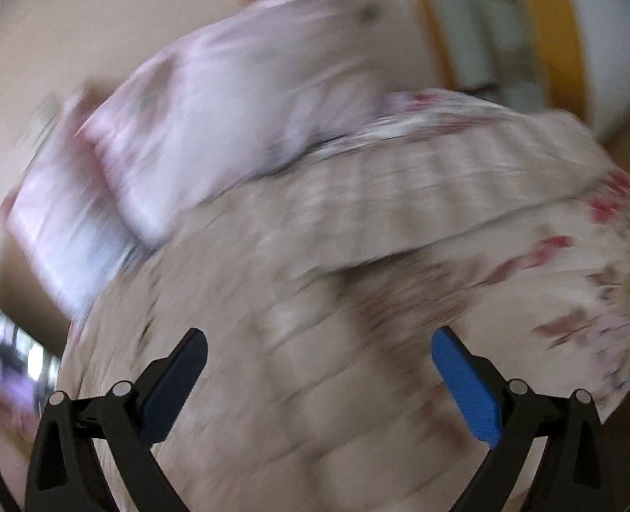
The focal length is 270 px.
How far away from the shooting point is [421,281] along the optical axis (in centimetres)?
17.6

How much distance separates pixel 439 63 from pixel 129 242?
799mm

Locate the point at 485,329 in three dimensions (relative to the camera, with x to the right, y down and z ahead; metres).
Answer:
(0.098, 0.042, 0.131)

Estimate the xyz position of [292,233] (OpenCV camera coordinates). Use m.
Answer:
(-0.023, -0.023, 0.275)

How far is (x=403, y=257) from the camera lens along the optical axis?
0.196 meters

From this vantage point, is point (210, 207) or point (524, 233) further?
point (210, 207)

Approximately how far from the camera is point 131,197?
442mm

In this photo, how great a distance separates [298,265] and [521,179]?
21.3cm

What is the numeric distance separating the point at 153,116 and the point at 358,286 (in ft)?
1.489

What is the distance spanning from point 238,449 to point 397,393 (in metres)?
0.109

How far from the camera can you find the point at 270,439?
14.0cm

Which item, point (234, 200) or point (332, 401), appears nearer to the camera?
point (332, 401)

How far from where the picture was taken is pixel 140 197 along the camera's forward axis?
431 mm

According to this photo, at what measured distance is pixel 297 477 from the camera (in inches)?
4.61

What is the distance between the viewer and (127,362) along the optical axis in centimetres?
28.0

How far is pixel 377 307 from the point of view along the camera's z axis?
0.176m

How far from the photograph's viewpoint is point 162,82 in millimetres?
354

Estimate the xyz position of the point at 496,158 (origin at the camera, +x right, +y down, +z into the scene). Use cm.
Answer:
(17.5, -9.5, 21.0)

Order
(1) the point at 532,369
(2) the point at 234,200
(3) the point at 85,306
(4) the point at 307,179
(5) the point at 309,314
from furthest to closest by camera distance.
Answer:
(3) the point at 85,306, (2) the point at 234,200, (4) the point at 307,179, (5) the point at 309,314, (1) the point at 532,369

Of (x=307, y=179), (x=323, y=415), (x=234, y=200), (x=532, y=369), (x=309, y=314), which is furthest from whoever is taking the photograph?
(x=234, y=200)

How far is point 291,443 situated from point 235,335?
109mm

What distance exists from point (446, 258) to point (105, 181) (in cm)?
60.0

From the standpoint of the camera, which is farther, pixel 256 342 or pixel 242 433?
pixel 256 342
